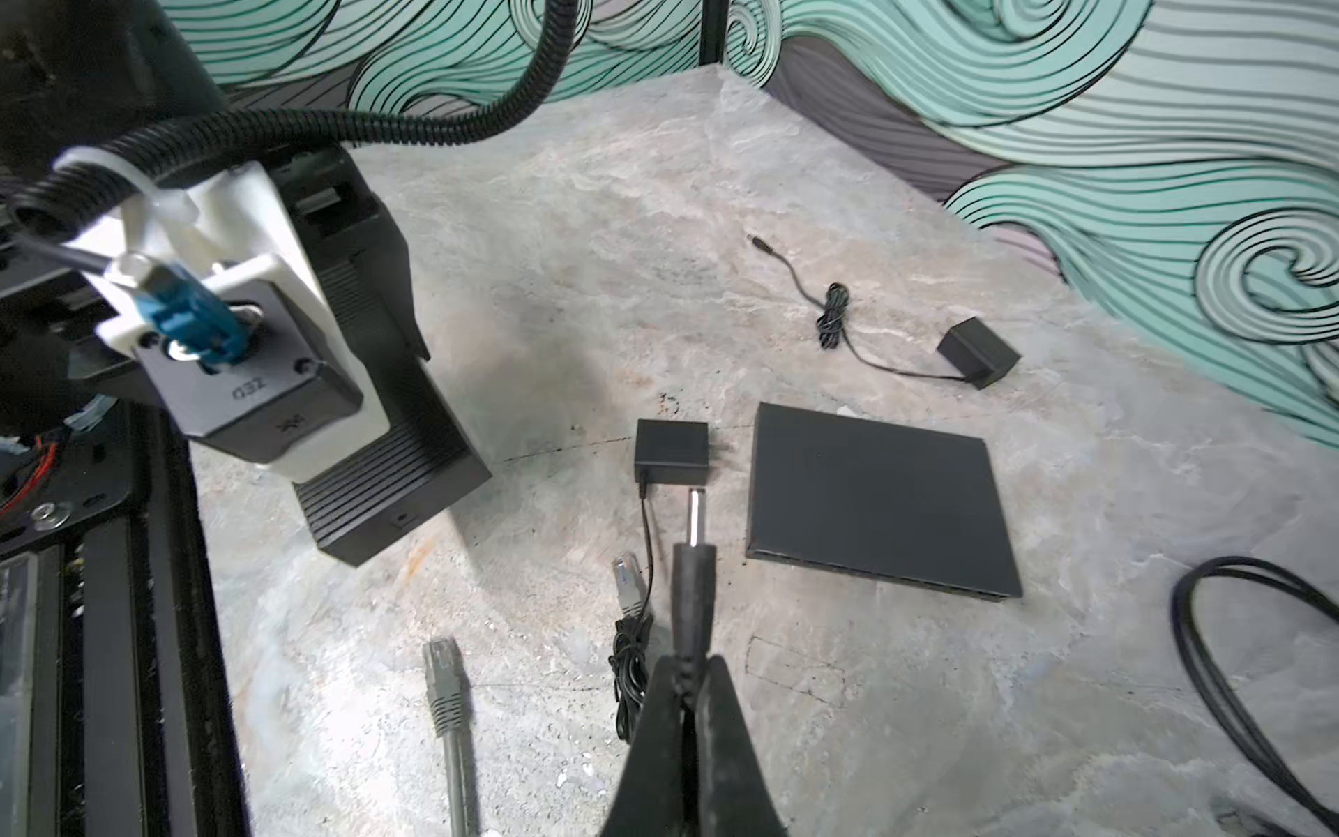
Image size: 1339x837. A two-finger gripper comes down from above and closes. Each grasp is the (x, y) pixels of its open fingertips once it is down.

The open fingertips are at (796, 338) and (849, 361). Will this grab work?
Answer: No

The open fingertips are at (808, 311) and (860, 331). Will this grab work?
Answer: Yes

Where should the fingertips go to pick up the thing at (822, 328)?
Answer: [[809, 312], [858, 329]]

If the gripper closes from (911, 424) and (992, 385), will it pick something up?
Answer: No

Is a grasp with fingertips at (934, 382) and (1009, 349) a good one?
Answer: Yes

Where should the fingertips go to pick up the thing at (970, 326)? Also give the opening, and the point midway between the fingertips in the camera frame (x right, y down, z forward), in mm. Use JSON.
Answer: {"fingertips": [[929, 336], [1014, 389]], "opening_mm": 76, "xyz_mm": [237, -38, 399]}

